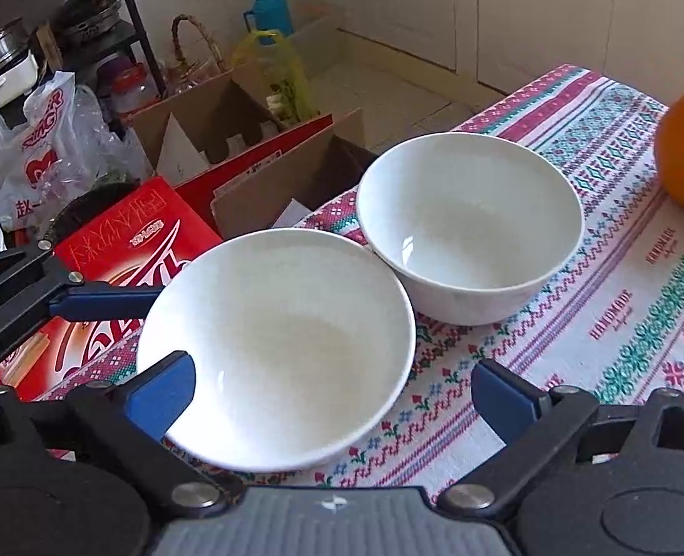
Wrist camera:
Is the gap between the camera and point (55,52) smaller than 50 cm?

No

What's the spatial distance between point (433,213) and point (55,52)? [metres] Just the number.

1.164

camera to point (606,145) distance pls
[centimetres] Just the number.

29.2

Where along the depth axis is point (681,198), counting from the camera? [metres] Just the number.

0.238

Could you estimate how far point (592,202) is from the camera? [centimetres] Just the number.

26.1

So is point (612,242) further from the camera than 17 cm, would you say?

Yes

